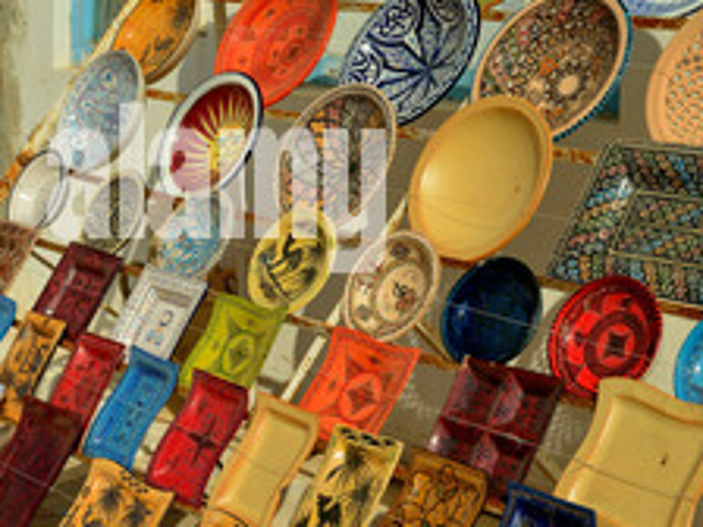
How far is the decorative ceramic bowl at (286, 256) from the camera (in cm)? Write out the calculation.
Edge pixels: (291, 212), (291, 314)
Real span: about 26.2 cm
Apparent span = 314 - 212 = 102 px
Focal length: about 1370 px
Distance from the camera = focal length * real span / apparent span = 1370 * 26.2 / 102 = 351.9 cm
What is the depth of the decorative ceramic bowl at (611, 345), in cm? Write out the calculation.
Edge pixels: (592, 280), (592, 398)
Real span: about 24.5 cm
Apparent span = 398 - 280 = 118 px
Distance from the camera = focal length * real span / apparent span = 1370 * 24.5 / 118 = 284.4 cm
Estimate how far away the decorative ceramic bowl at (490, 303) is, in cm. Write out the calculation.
Edge pixels: (495, 256), (495, 363)
Real span: about 23.8 cm
Apparent span = 363 - 256 = 107 px
Distance from the camera = focal length * real span / apparent span = 1370 * 23.8 / 107 = 304.7 cm
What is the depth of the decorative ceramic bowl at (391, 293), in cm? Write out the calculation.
Edge pixels: (414, 233), (371, 337)
Real span: about 26.8 cm
Apparent span = sqrt((414 - 371)^2 + (337 - 233)^2) = 113 px
Distance from the camera = focal length * real span / apparent span = 1370 * 26.8 / 113 = 324.9 cm
